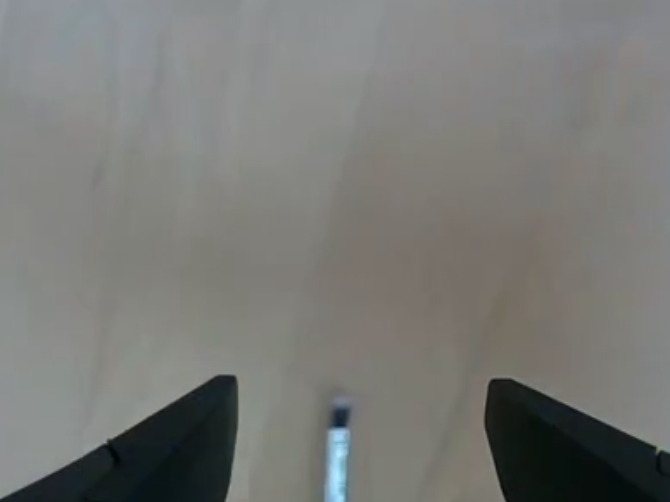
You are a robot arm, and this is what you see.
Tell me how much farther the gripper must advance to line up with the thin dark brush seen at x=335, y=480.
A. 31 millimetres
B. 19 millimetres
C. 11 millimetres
A.
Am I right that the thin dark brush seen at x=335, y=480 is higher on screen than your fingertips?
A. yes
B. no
B.
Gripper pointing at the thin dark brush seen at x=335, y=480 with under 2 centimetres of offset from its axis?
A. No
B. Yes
A.
